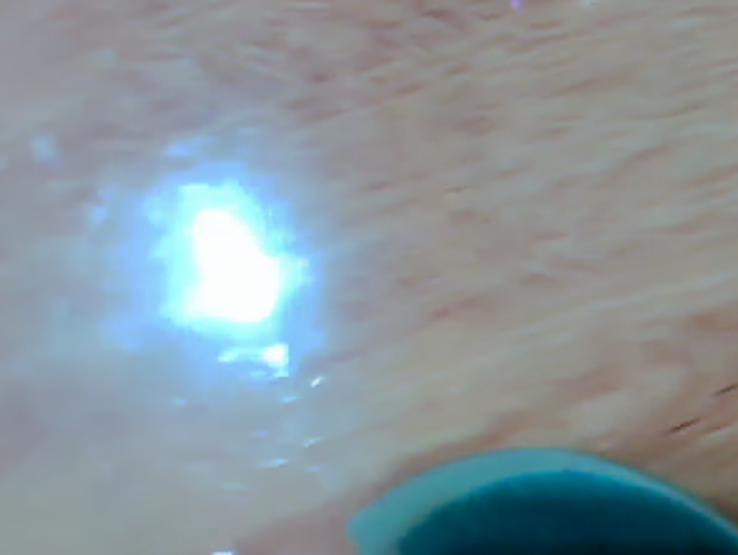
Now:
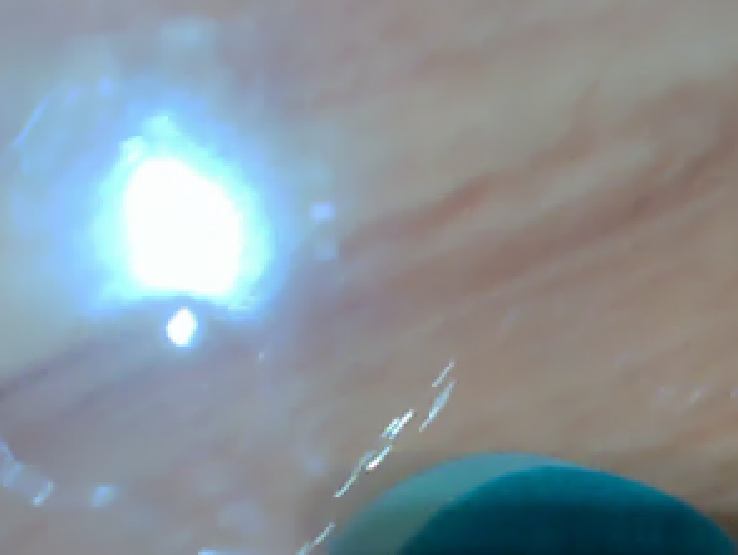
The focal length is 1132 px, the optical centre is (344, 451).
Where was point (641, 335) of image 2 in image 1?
hidden
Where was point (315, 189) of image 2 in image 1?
[345, 424]
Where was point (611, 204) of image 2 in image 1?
[648, 413]
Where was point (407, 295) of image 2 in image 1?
hidden
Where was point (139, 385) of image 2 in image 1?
out of view
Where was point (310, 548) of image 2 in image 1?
out of view
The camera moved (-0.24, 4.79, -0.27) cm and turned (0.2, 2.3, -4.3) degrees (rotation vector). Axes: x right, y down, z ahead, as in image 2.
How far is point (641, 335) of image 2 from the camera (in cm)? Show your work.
Match in image 1: hidden, so can't triangulate
Estimated depth ≈ 23.6 cm
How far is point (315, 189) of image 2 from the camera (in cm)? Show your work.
Match in image 1: (345, 424)
Lens distortion: small
Corrected for the turn = (345, 424) rotated by (-0.2, -2.3, 4.3) degrees = (301, 426)
Shift in y = 426 − 189 = 237 px
Pixels from centre = 426 − 451 = -25 px
Depth = (focal length × move down − pixels from centre × move ahead) ÷ shift = (1132 × 4.79 − (-25) × (-0.27)) ÷ 237 = (5422.28 − 6.75) ÷ 237 = 5415.53 ÷ 237 = 22.9 cm
